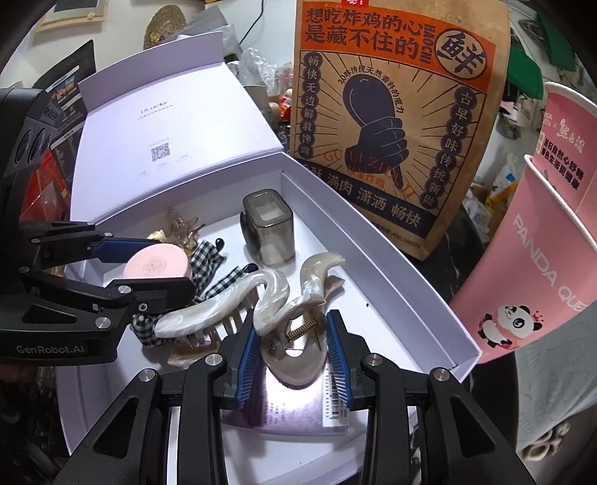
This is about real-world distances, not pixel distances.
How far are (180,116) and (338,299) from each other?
24.0 cm

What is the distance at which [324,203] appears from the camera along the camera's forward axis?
0.562 feet

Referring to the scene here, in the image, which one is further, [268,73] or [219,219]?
[268,73]

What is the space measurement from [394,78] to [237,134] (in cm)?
14.9

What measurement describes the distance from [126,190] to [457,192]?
267 mm

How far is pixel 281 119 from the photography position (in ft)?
1.208

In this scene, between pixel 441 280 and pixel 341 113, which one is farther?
pixel 441 280

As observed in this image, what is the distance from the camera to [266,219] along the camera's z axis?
0.156m

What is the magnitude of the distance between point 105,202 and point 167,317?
13.9cm

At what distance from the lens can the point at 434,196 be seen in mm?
142

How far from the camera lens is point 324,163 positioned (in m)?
0.189

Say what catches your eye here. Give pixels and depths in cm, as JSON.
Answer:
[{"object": "round pink compact", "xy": [156, 266], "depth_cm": 13.1}, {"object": "open white box", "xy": [410, 276], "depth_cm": 11.6}, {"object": "black heart", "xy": [249, 232], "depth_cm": 17.2}, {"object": "brown fried-chicken paper bag", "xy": [395, 123], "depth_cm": 12.9}, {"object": "black-and-white gingham hair bow", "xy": [212, 261], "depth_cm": 17.7}]

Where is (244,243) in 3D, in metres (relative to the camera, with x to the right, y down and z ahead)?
(-0.043, -0.010, 0.199)

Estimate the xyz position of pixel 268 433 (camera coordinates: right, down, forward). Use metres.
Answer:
(-0.015, 0.104, 0.104)

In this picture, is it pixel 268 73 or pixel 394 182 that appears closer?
pixel 394 182

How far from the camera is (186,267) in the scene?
0.133 meters

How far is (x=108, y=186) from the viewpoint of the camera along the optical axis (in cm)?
15.6

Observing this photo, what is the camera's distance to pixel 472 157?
107 mm
